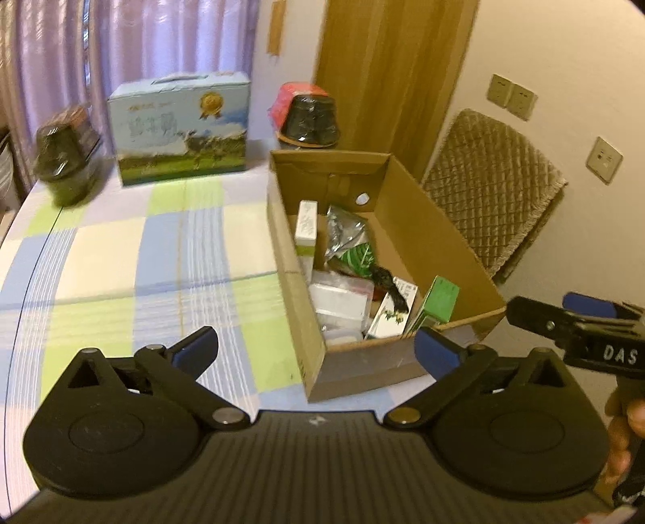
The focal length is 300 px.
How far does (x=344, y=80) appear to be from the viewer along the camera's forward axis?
70.1 cm

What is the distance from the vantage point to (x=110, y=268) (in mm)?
387

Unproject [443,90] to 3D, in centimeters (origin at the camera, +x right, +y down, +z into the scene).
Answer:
(41.8, -55.0, 82.4)

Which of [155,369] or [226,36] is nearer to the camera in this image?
[155,369]

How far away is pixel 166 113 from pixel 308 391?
0.512m

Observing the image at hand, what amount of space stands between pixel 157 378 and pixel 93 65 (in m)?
1.544

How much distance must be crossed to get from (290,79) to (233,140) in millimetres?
420

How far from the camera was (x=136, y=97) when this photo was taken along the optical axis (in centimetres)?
41.2

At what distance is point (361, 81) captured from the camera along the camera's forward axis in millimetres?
720

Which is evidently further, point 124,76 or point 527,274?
point 124,76

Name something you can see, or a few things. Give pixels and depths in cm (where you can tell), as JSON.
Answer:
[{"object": "clear plastic packet", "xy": [343, 298]}, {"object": "open cardboard box", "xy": [403, 194], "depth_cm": 47.0}, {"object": "white carton", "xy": [306, 226], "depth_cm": 37.8}, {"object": "crinkled foil pouch", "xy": [343, 230], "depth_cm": 46.1}, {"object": "dark wrapped pot", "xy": [67, 161], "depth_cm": 39.4}, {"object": "green carton", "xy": [440, 302], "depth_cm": 28.6}]

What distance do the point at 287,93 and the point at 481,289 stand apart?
511 millimetres

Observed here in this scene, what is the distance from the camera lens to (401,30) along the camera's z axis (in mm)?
630

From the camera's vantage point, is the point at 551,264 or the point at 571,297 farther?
the point at 551,264

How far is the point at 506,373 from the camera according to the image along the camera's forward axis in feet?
0.252

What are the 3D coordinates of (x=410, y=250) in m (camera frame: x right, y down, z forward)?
(0.149, -0.009, 0.467)

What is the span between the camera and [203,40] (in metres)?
1.048

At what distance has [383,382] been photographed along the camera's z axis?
31.6 cm
